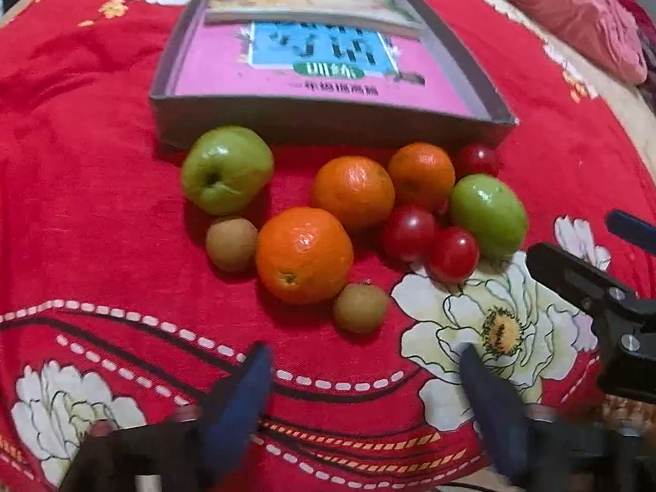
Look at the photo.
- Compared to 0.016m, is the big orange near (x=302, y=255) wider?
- yes
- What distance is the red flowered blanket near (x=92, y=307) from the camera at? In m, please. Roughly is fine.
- about 0.11m
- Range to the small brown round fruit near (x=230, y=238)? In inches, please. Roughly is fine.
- about 5in
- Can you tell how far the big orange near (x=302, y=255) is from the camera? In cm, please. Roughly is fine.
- about 12cm
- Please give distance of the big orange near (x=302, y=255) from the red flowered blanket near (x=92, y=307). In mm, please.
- about 102mm
